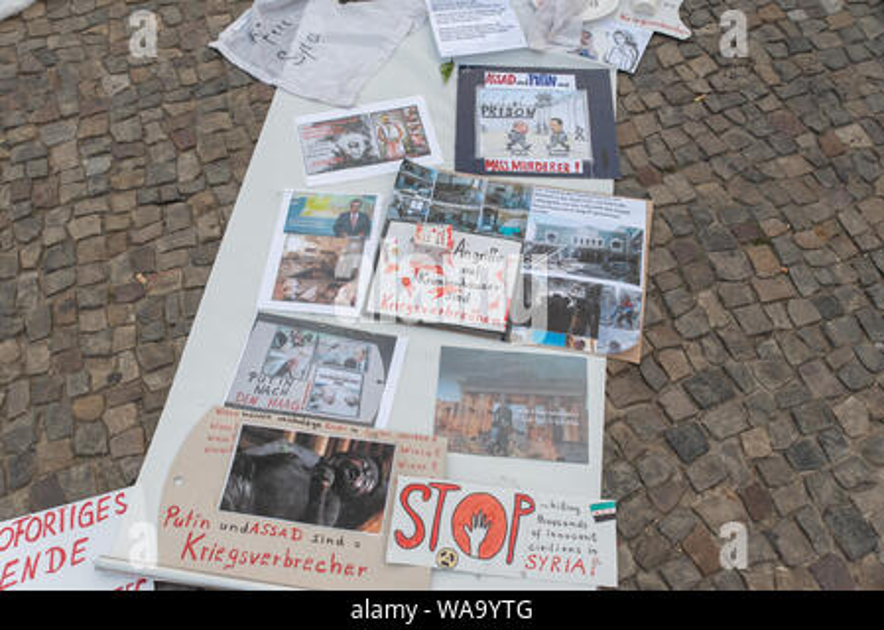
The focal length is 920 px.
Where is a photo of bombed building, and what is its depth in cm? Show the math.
Position in the image: (512, 404)
Edge pixels: (438, 392), (585, 416)
Size in the image = sqrt((585 - 438)^2 + (416 - 392)^2) = 149 px
Physical size: about 26.5 cm
Distance = focal length * physical size / size in the image = 920 * 26.5 / 149 = 163.6 cm
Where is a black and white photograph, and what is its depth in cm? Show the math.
Position in the image: (317, 371)
Edge pixels: (239, 367), (398, 375)
Size in the image = sqrt((398 - 239)^2 + (375 - 367)^2) = 159 px
Physical size: about 28.8 cm
Distance = focal length * physical size / size in the image = 920 * 28.8 / 159 = 166.6 cm
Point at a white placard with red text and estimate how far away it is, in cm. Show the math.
Position in the image: (503, 532)
Edge pixels: (392, 518), (615, 546)
Size in the image = sqrt((615 - 392)^2 + (546 - 518)^2) = 225 px
Physical size: about 37.2 cm
Distance = focal length * physical size / size in the image = 920 * 37.2 / 225 = 152.1 cm
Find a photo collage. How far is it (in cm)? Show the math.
Position in the image: (321, 252)
Edge pixels: (292, 310), (351, 195)
Size in the image = sqrt((351 - 292)^2 + (310 - 195)^2) = 129 px
Physical size: about 24.8 cm
Distance = focal length * physical size / size in the image = 920 * 24.8 / 129 = 176.9 cm
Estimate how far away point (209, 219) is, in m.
1.845
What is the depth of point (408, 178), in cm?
184.9
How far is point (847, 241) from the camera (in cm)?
180.5
